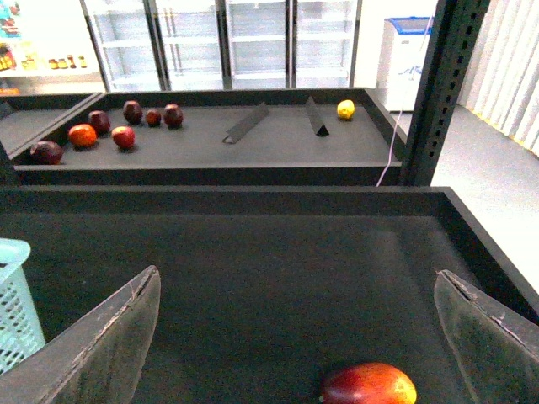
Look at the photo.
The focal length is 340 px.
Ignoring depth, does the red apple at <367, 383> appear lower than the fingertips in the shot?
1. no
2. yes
2
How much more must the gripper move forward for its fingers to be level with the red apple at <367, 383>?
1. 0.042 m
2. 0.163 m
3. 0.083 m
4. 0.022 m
2
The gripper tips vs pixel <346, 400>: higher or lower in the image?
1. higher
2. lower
1
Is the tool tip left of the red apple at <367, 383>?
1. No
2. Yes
2
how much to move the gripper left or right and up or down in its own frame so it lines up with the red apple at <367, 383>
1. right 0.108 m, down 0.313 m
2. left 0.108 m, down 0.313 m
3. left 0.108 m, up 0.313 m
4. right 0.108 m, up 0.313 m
1
